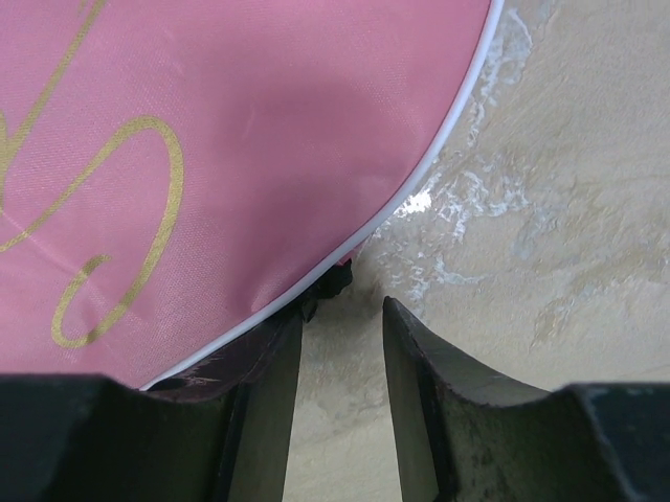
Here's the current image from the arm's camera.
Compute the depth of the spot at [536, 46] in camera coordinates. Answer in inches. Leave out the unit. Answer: 5.2
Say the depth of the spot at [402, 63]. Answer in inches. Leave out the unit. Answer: 4.7
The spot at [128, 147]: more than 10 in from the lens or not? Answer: no
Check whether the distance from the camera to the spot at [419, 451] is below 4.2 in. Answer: yes
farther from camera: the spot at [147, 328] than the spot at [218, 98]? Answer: yes
